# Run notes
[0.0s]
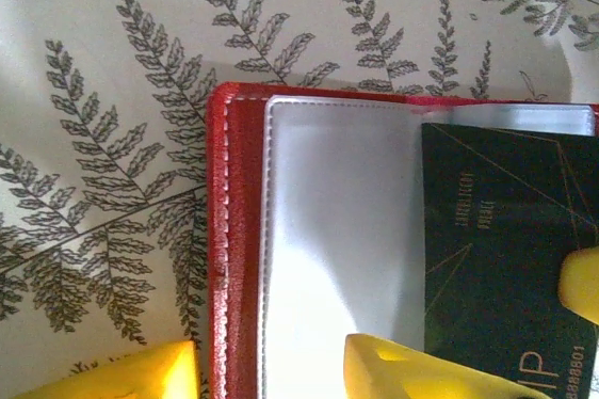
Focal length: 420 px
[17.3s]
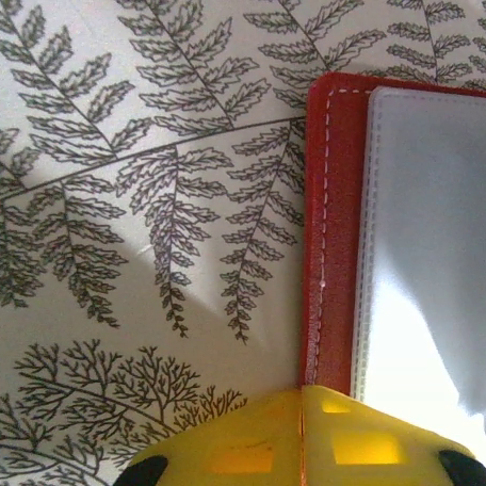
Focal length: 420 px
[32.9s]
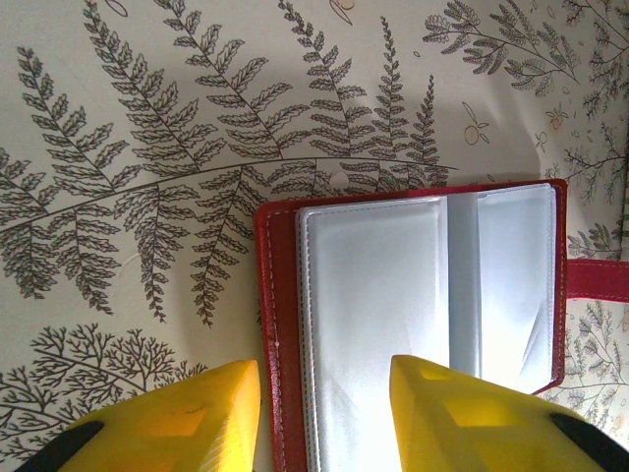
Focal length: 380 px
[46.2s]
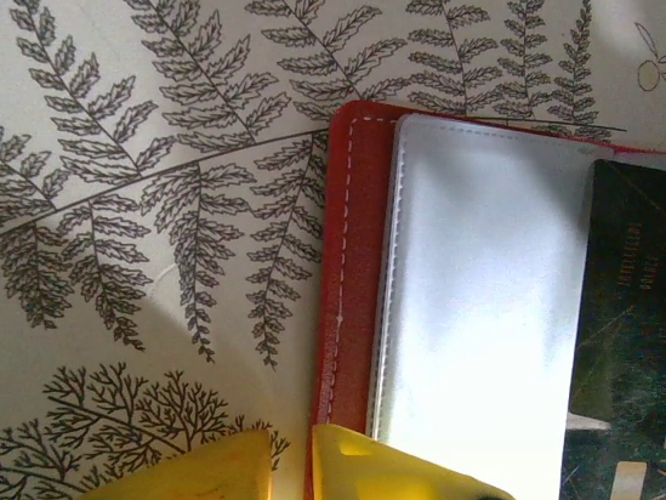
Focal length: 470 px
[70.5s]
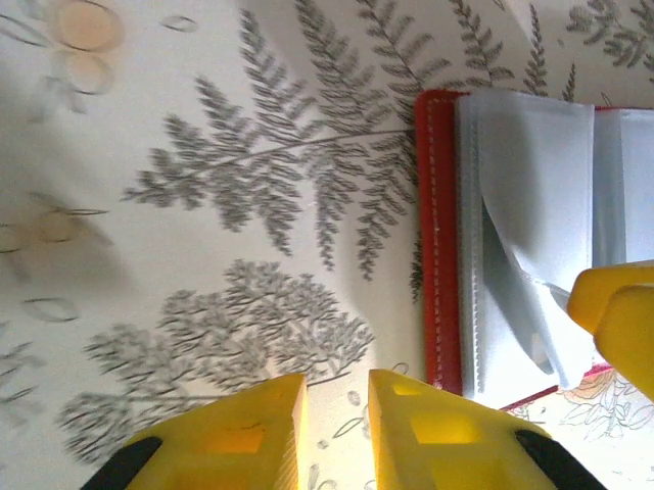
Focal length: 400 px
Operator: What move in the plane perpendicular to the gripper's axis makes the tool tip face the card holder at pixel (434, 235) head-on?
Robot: right 2.8 centimetres / up 2.4 centimetres
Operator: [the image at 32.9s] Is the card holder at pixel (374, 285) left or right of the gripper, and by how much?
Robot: right 1.6 centimetres
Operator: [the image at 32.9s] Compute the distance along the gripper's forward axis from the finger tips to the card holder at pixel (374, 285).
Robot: about 3.3 centimetres
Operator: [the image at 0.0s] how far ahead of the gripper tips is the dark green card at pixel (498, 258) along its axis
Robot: about 2.5 centimetres
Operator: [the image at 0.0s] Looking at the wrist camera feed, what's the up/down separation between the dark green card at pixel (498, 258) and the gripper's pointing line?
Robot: up 1.0 centimetres
